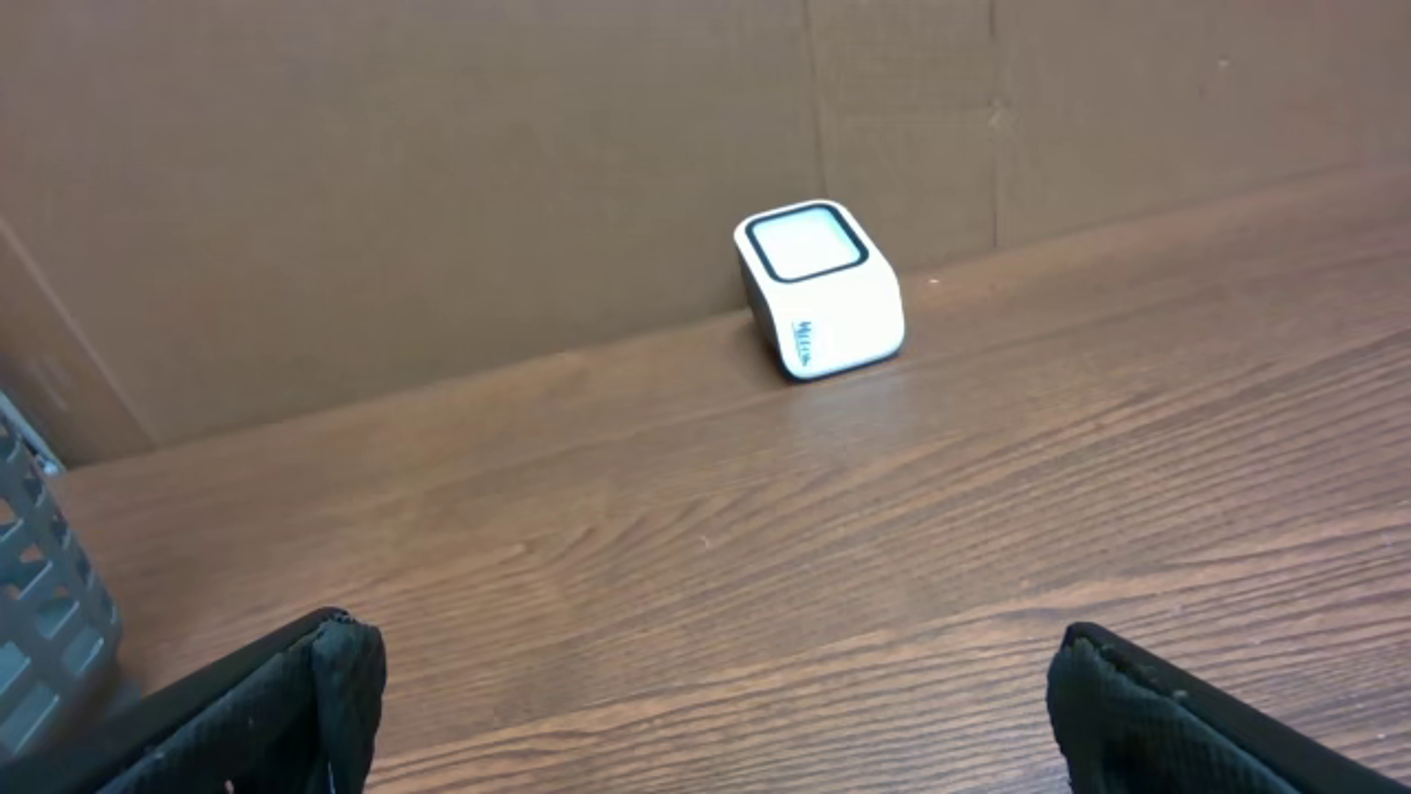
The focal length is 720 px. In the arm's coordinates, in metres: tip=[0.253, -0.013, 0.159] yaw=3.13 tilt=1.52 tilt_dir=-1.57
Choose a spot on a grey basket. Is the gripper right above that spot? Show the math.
Grey basket: at (60, 627)
Spot straight below the gripper: below the image
Error right in the image ~ -0.308 m
Error up in the image ~ 0.153 m
Image right, in the arm's axes = (cos(yaw), sin(yaw)) = (cos(3.13), sin(3.13)) = (-1.000, 0.012)
Image up, in the arm's axes = (-sin(yaw), cos(yaw)) = (-0.012, -1.000)
Move = error right * image right + error up * image up = -0.308 * (-1.000, 0.012) + 0.153 * (-0.012, -1.000) = (0.306, -0.157) m
Goal = tip + move = (0.253, -0.013) + (0.306, -0.157) = (0.559, -0.170) m
Length of the move = sqrt(0.306**2 + (-0.157)**2) = 0.344 m
Lined up (within 0.02 m)? 0.344 >= 0.02, so no
